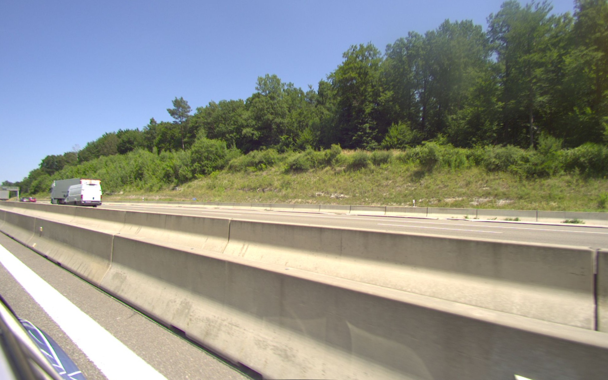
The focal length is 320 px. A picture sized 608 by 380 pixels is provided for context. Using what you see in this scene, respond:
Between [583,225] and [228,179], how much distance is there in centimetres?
4908

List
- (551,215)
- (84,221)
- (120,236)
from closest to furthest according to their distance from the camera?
1. (120,236)
2. (84,221)
3. (551,215)

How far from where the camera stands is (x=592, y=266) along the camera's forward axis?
3.10 meters

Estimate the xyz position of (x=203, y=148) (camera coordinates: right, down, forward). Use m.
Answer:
(-19.64, -8.17, 64.94)

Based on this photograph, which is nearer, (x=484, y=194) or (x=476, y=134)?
(x=484, y=194)

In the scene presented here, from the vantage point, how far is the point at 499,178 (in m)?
27.9

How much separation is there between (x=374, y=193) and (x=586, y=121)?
22589 mm

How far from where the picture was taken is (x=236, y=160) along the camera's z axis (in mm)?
59769

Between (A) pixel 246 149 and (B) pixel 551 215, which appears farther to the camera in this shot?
(A) pixel 246 149

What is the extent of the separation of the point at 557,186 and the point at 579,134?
14.7 meters

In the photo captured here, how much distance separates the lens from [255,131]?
70.5 metres

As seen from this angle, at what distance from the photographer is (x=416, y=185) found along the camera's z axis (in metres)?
32.3

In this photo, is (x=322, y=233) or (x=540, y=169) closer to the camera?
(x=322, y=233)

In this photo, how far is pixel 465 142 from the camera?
144ft

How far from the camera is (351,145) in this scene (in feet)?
177

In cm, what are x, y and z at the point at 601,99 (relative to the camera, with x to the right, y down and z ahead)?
(3096, -892, 3238)

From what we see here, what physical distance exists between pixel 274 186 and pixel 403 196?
20.5 metres

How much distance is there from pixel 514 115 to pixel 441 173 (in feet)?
79.2

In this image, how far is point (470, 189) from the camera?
28.3 metres

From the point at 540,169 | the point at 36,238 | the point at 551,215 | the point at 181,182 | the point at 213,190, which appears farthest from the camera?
the point at 181,182

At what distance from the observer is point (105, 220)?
1206 cm

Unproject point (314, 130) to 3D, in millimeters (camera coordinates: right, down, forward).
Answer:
(3209, -11577, 64653)

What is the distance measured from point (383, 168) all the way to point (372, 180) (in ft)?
7.32
